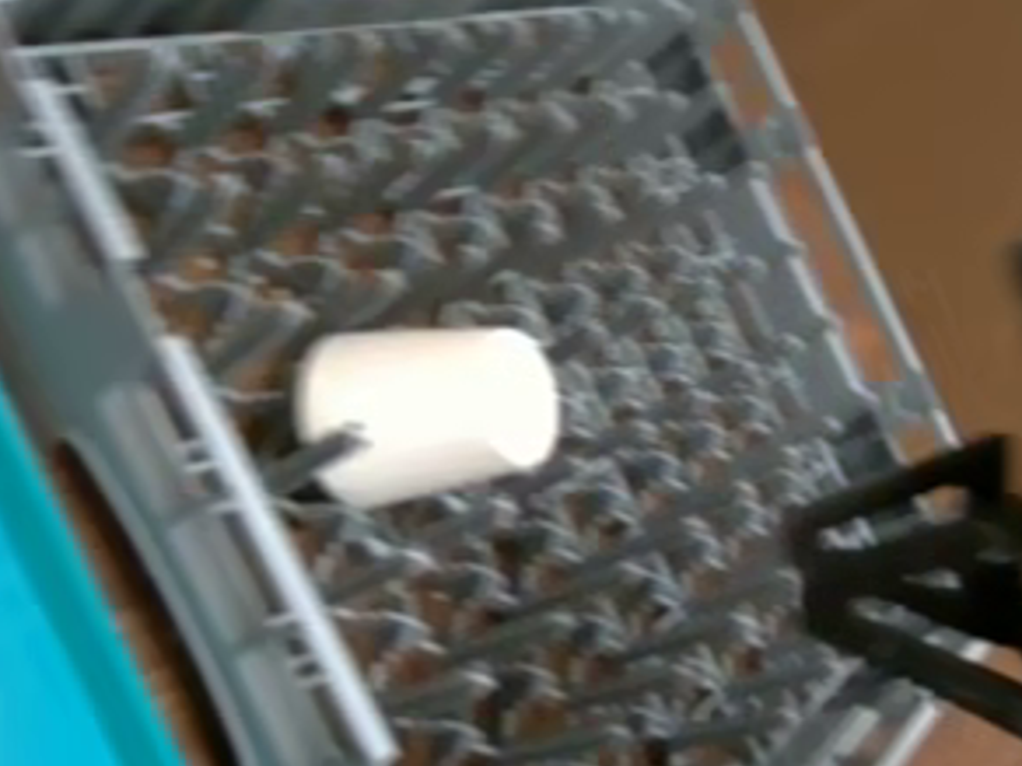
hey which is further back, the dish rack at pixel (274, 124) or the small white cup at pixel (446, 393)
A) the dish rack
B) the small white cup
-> A
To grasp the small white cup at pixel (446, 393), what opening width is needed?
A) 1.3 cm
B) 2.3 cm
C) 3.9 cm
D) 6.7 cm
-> D
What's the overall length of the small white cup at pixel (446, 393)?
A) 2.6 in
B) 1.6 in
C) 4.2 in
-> C
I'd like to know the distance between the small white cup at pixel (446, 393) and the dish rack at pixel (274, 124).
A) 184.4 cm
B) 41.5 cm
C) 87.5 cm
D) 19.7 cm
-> D
